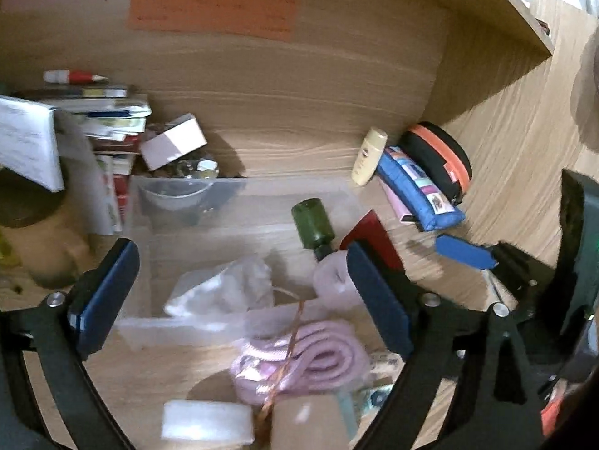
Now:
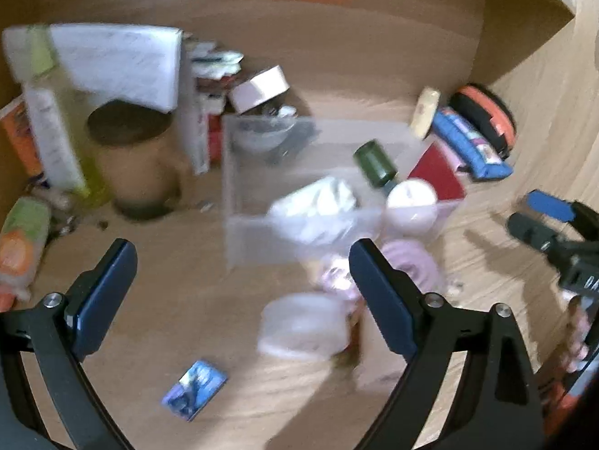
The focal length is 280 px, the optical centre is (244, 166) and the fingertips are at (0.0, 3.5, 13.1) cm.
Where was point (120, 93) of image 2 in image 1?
[10, 165]
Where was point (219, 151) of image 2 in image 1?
[129, 214]
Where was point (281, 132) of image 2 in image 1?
[198, 193]
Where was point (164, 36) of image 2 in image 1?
[38, 113]
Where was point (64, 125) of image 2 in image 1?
out of view
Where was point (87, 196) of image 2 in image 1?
[1, 258]
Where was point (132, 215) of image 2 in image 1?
[41, 284]
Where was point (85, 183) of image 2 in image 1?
out of view
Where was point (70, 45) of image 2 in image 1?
out of view
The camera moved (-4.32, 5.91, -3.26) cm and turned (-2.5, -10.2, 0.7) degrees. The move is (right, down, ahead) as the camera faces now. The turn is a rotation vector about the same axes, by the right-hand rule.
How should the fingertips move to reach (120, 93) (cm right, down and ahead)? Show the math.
Match in image 1: (10, 165)
Lens distortion: too large to triangulate
Estimated depth ≈ 22.7 cm
Right of the camera ≈ -11.1 cm
Down from the camera ≈ -6.6 cm
From the fingertips = (right, down, depth) - fingertips = (-11.1, -6.6, 22.7) - (0.0, 3.5, 13.1) = (-11.1, -10.1, 9.6) cm
Between the fingers? no
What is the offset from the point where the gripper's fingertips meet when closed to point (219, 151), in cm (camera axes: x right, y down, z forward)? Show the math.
Match in image 1: (129, 214)
Lens distortion: small
Corrected for the turn = (129, 214) rotated by (2.5, 10.2, -0.7) degrees = (185, 200)
Shift in y = 200 - 151 = 49 px
Pixels from centre = 200 - 166 = 34 px
Depth = (focal length * move down - pixels from centre * move ahead) / shift = (280 * 5.91 - 34 * (-3.26)) / 49 = (1654.8 - (-110.84)) / 49 = 1765.64 / 49 = 36.0 cm
Right of the camera = (x - centre x) * depth / focal length = (219 - 244) * 36.0 / 280 = -3.2 cm
Down from the camera = (y - centre y) * depth / focal length = (151 - 166) * 36.0 / 280 = -1.9 cm
From the fingertips = (right, down, depth) - fingertips = (-3.2, -1.9, 36.0) - (0.0, 3.5, 13.1) = (-3.2, -5.4, 22.9) cm
Between the fingers? no
